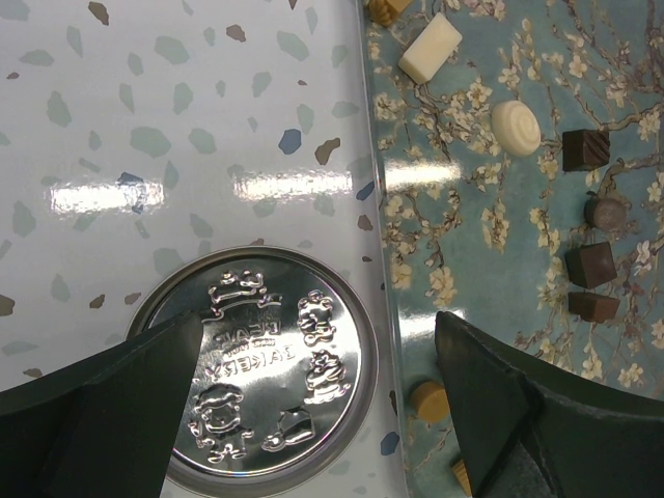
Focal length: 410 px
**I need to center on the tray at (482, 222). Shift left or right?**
Right, no doubt.

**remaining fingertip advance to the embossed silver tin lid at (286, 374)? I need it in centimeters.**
2.3cm forward.

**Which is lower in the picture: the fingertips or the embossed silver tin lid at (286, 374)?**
The embossed silver tin lid at (286, 374) is lower in the picture.

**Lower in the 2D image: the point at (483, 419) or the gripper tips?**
In the 2D image, the point at (483, 419) appears lower than the gripper tips.

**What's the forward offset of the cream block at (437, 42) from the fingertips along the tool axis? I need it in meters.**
Approximately 0.165m.

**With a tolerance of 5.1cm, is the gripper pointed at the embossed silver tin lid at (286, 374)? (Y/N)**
N

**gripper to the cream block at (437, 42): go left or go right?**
Right.

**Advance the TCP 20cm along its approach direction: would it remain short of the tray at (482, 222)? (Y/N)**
N

